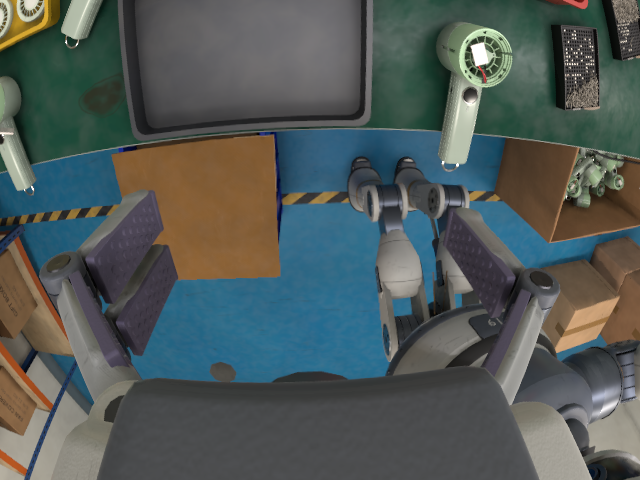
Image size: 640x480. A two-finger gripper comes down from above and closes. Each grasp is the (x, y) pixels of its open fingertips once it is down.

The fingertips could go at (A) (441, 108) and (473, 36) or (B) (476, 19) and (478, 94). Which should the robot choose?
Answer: B

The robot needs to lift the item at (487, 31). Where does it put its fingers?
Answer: [[471, 15], [471, 94]]

